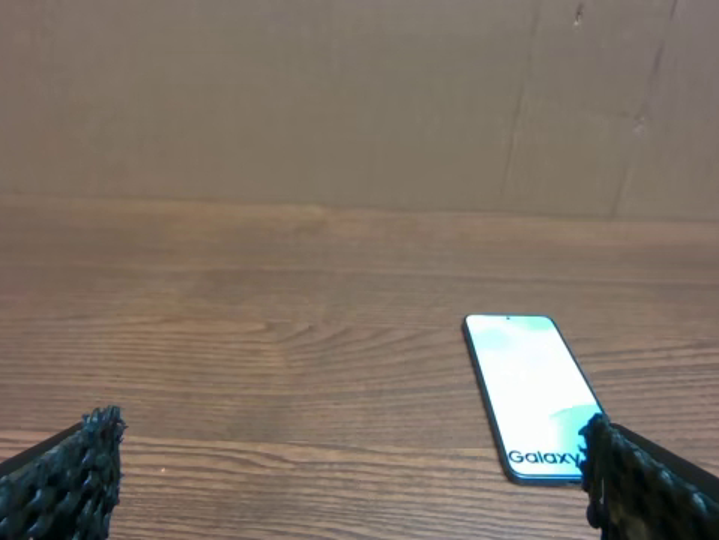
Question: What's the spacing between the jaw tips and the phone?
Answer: 265 millimetres

